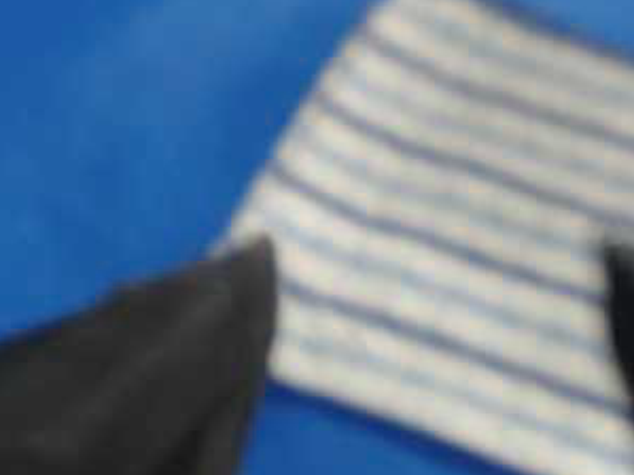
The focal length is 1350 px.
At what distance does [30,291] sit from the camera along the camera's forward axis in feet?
1.139

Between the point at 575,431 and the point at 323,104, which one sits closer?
the point at 575,431

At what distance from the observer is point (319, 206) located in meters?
0.360

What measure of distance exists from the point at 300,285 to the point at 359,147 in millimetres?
48

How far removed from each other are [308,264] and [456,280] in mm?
39

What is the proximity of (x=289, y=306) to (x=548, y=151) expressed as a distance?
86mm

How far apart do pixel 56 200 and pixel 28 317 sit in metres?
0.037

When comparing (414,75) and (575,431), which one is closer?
(575,431)

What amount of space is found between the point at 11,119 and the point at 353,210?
0.100 metres

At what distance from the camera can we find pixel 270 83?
0.387 m

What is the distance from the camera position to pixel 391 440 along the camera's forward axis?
32.0 centimetres

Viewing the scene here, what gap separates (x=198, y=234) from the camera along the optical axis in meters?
0.356

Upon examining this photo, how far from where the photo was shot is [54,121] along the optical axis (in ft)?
1.248

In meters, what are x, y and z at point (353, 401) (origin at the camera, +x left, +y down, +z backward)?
(-0.009, 0.040, -0.326)

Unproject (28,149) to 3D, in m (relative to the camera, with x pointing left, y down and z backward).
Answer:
(0.079, -0.024, -0.375)

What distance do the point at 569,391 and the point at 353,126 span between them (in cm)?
9.9

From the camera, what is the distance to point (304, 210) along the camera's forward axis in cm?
35.9

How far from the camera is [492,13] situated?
0.401 meters

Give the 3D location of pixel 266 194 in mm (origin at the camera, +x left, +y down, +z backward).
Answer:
(14, -12, -363)

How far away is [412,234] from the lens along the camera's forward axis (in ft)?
1.162

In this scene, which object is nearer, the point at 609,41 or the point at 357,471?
the point at 357,471
